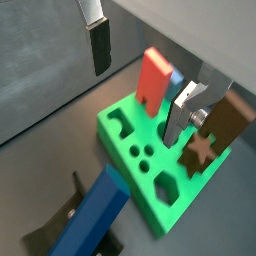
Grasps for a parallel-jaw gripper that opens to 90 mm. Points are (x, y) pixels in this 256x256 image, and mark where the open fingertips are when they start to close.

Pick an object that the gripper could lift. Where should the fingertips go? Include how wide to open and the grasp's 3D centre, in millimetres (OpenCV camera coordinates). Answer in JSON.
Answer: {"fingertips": [[179, 141], [208, 176]], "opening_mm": 74, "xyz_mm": [139, 47, 316]}

